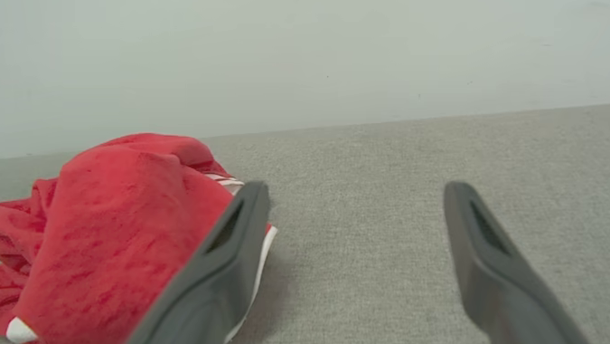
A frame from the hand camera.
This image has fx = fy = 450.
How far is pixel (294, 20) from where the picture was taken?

24.3 in.

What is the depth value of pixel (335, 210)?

13.2 in.

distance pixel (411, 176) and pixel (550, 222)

4.5 in.

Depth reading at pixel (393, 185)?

13.8 in.

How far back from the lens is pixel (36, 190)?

12.0 in.

